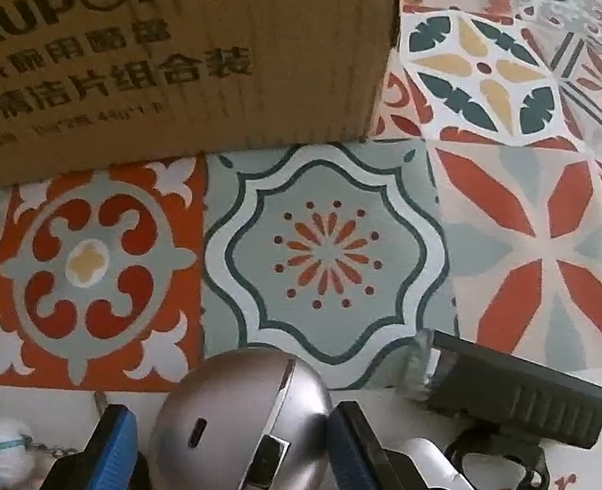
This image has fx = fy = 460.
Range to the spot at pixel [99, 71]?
5 in.

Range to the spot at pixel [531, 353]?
6 in.

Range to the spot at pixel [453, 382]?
5 in.

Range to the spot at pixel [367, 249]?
7 in.

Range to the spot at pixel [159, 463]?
4 in.

